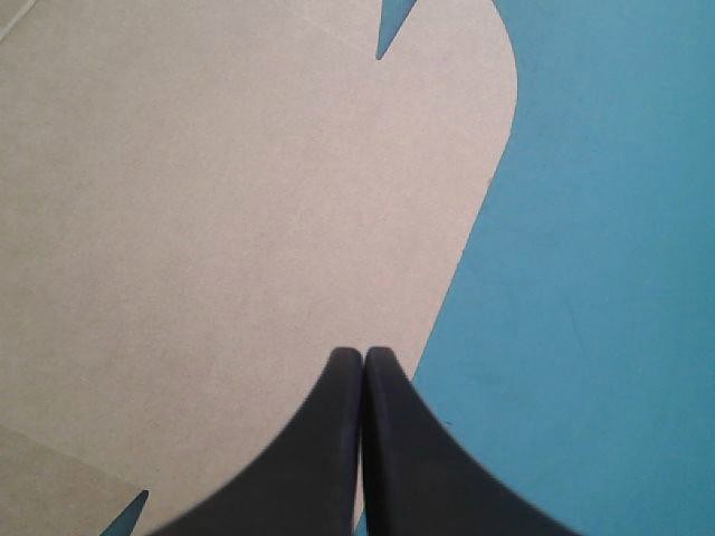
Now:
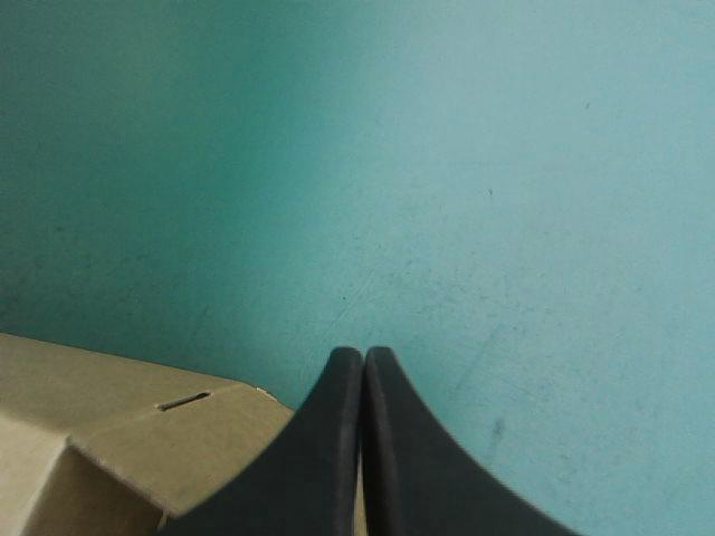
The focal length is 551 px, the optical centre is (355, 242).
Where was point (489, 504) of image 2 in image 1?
on the gripper
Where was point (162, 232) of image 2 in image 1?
out of view
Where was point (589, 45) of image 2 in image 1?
out of view
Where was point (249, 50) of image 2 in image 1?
out of view
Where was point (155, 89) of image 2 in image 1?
out of view
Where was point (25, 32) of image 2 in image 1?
out of view
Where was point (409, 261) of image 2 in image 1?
out of view
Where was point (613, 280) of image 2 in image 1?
out of view
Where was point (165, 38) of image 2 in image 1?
out of view
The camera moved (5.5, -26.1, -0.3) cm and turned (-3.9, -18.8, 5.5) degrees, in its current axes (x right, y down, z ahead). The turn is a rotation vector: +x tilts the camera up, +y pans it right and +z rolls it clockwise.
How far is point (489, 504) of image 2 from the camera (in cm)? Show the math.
Match in image 1: it moves with the camera, so can't triangulate
Estimated depth ≈ 6.6 cm
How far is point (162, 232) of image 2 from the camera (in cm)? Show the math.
Match in image 1: out of view, so can't triangulate
Estimated depth ≈ 37.0 cm
